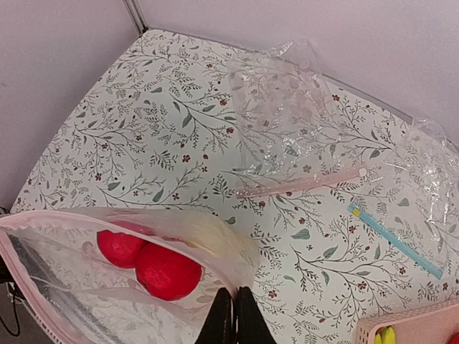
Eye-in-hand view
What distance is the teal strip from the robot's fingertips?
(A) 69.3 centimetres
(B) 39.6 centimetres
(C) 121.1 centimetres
B
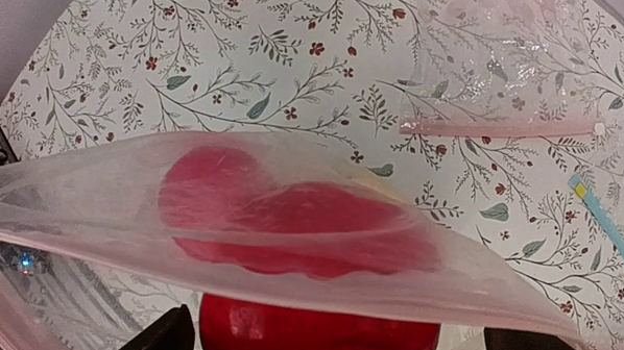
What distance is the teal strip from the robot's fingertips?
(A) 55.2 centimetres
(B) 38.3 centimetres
B
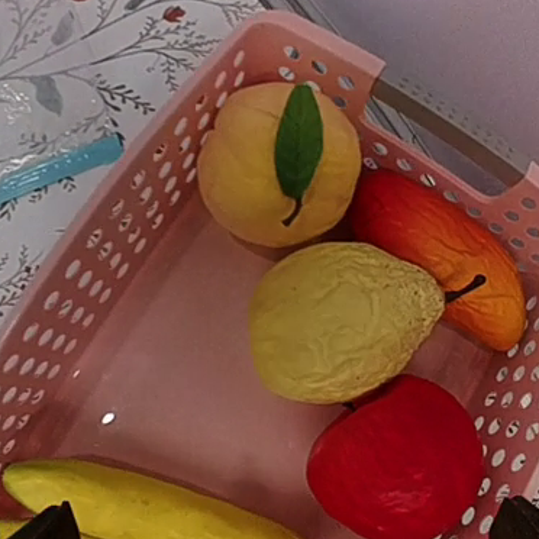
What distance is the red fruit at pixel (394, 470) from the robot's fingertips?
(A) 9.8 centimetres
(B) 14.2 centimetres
A
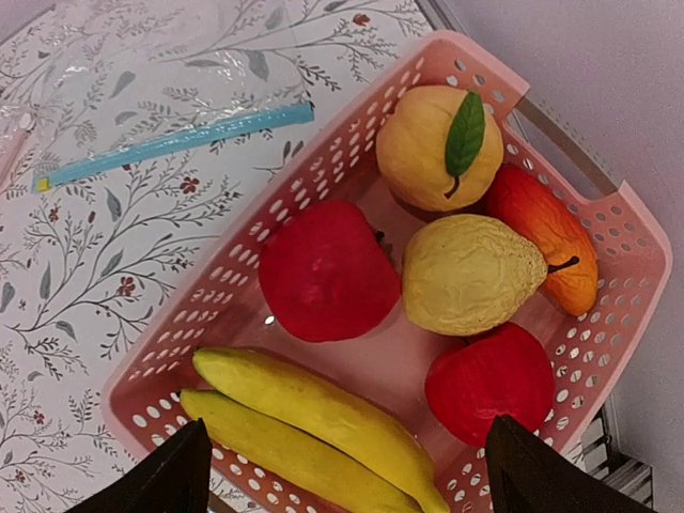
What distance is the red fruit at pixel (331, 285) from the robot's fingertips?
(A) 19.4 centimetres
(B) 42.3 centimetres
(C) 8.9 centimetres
C
